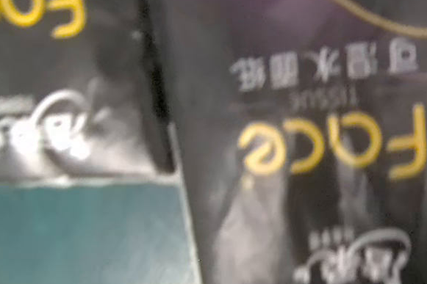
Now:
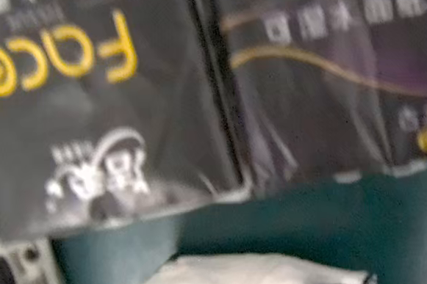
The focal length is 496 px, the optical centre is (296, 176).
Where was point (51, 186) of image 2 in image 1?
moved
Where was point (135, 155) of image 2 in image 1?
moved
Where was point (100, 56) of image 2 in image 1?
moved
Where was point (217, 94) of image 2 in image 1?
moved
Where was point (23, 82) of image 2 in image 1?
moved
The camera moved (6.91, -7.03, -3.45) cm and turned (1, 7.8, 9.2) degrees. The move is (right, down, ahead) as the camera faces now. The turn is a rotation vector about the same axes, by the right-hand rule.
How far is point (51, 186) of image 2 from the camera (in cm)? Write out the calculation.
Match in image 1: it moved, so can't triangulate
Estimated depth ≈ 8.6 cm
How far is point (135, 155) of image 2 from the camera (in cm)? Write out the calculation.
Match in image 1: it moved, so can't triangulate
Estimated depth ≈ 8.3 cm
